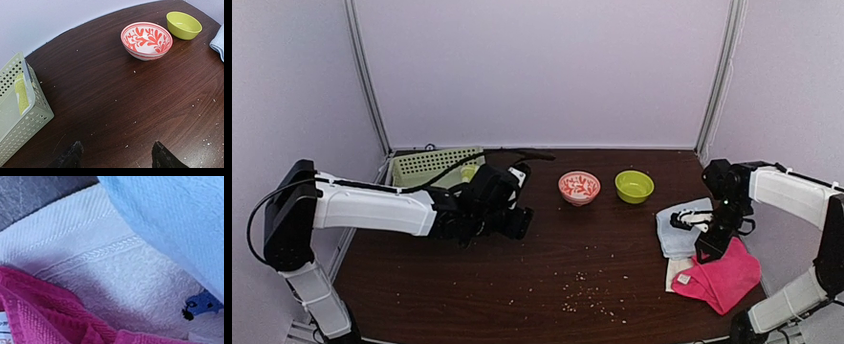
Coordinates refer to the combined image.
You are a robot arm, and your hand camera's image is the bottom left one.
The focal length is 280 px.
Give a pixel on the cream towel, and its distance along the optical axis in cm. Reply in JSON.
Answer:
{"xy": [95, 262], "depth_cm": 13.0}

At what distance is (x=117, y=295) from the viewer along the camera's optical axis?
13.3 cm

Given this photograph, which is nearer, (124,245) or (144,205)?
(144,205)

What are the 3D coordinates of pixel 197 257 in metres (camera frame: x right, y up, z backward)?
(0.035, 0.001, -0.112)

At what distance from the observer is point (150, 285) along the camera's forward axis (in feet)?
0.429

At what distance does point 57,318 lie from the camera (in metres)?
0.120

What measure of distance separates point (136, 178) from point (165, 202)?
0.014 meters

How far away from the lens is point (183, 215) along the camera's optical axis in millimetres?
103

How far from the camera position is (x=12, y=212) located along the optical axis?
13.2 centimetres

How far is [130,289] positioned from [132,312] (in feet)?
0.041

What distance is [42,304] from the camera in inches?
4.99

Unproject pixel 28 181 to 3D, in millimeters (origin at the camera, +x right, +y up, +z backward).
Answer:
(-40, 36, -125)

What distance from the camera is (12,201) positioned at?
0.130m

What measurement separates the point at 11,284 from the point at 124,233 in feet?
0.188

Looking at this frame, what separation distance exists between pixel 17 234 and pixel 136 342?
0.076m

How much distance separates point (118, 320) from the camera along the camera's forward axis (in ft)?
0.455

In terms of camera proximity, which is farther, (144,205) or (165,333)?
(165,333)
